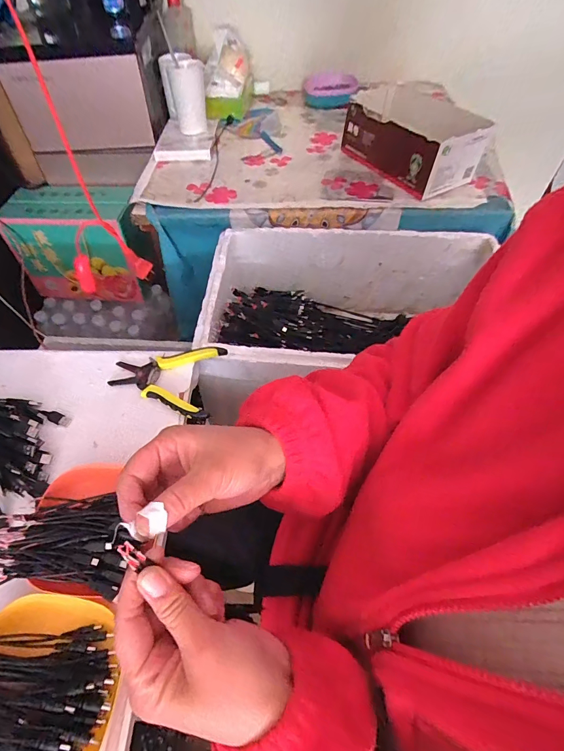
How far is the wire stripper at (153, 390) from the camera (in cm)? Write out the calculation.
Opposite edges: (108, 383), (227, 352)
True size ≈ 17.5 cm
Apparent size = √((227 − 108)² + (383 − 352)²) = 123 px
Focal length ≈ 370 px
Depth = focal length × true size / apparent size = 370 × 17.5 / 123 = 52.6 cm
